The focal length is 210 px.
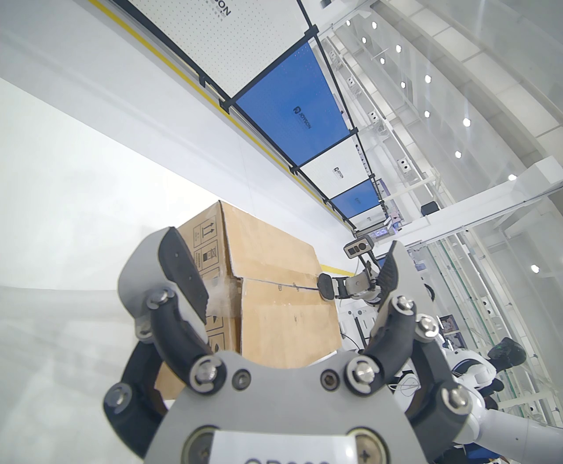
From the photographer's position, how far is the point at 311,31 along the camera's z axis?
1.76 meters

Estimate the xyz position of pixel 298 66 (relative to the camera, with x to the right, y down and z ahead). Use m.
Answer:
(0.097, -1.629, 2.010)

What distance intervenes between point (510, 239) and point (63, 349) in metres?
8.00

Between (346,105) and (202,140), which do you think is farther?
(346,105)

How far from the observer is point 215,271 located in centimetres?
25.2

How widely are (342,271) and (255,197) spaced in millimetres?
2165

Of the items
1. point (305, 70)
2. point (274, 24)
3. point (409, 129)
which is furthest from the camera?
point (409, 129)

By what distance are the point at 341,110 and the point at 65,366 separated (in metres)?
3.00

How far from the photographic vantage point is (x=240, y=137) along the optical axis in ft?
7.49

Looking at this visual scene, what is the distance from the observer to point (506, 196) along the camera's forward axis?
4.29 metres

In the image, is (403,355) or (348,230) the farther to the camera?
(348,230)

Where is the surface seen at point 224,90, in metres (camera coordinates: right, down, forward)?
(-0.642, -1.436, 2.076)

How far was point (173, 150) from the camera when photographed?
136.0 centimetres

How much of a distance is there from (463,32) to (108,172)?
757.1cm

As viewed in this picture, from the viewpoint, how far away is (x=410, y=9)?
16.691ft

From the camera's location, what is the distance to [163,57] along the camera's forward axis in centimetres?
163.3

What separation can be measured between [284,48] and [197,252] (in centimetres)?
232.3

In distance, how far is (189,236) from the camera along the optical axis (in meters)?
0.30

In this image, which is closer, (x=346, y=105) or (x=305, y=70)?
(x=305, y=70)

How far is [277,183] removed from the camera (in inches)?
104.48

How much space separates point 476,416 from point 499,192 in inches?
235.11

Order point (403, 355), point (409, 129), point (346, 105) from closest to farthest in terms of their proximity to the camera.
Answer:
1. point (403, 355)
2. point (346, 105)
3. point (409, 129)

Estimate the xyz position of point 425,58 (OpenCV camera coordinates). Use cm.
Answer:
(362.5, -462.6, 520.3)
